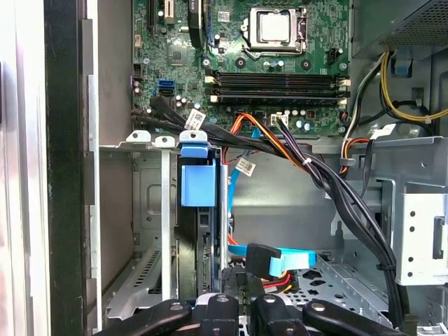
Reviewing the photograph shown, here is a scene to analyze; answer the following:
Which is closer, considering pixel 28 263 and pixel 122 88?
pixel 122 88

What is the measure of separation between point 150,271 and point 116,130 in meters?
0.133

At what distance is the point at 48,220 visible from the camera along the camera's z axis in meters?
0.155

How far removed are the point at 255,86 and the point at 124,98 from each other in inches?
5.49

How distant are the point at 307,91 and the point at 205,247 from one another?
0.715ft

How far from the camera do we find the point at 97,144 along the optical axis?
6.33 inches

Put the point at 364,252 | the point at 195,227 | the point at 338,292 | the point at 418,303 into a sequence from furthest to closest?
1. the point at 364,252
2. the point at 338,292
3. the point at 418,303
4. the point at 195,227

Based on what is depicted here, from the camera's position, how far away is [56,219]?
0.155 m

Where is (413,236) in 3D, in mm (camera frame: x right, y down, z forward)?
(123, 42, 177)

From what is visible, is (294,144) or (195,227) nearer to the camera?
(195,227)

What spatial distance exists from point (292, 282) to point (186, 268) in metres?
0.071

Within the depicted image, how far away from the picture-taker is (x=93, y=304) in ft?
0.545

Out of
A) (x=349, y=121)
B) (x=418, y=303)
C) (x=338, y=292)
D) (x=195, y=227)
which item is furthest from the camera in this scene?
(x=349, y=121)

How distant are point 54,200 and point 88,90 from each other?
2.59 inches

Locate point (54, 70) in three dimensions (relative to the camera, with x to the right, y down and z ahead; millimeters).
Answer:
(-94, -55, 151)

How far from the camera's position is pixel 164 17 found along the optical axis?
0.982 ft

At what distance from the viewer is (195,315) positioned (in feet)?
0.340

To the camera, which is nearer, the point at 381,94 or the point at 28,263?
the point at 381,94

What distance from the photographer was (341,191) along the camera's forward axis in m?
0.238

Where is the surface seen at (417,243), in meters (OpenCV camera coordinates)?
(0.125, 0.047, 0.178)

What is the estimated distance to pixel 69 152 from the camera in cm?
15.4

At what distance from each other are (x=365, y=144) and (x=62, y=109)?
26.4cm

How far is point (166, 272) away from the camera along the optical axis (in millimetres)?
181
